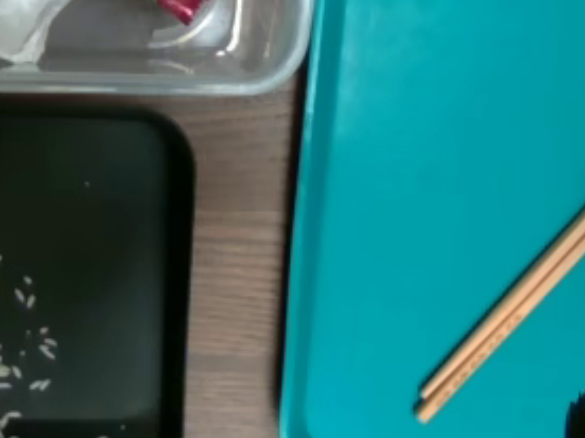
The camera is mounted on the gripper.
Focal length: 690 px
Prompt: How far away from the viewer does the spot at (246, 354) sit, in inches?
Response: Roughly 13.5 inches.

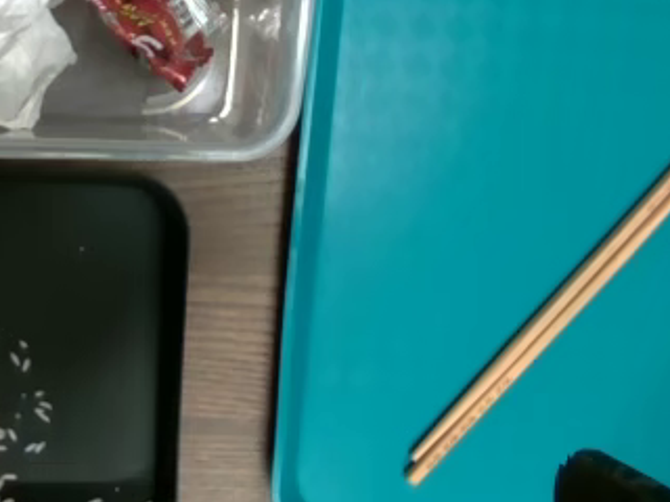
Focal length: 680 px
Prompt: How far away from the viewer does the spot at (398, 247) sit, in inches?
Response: Roughly 13.3 inches.

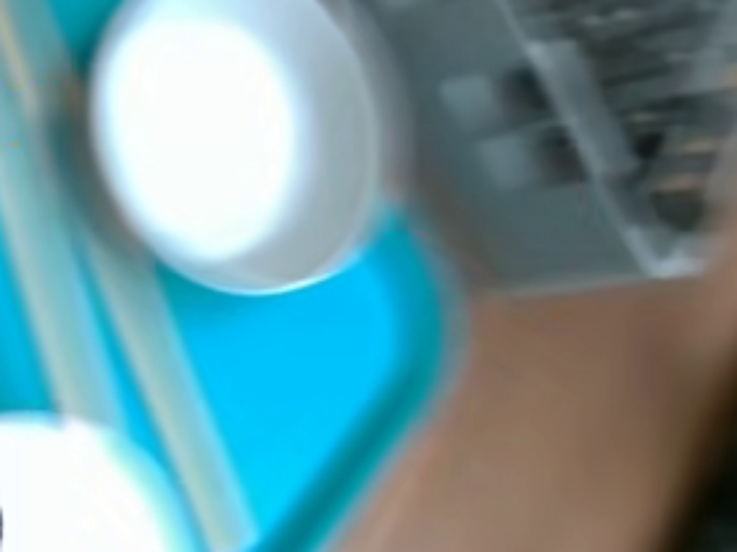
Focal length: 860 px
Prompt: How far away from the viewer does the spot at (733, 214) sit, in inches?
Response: Roughly 24.8 inches.

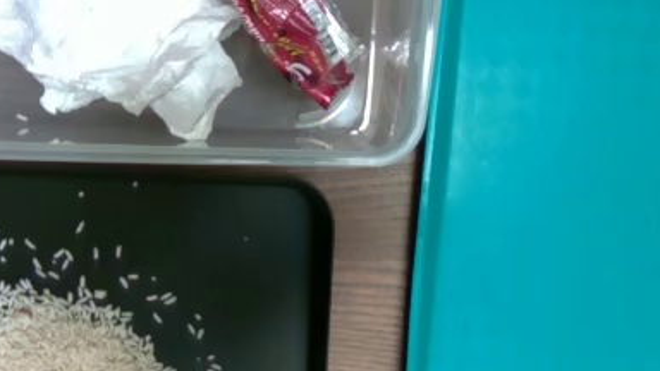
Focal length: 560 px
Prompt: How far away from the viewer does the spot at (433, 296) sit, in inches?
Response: Roughly 12.7 inches.

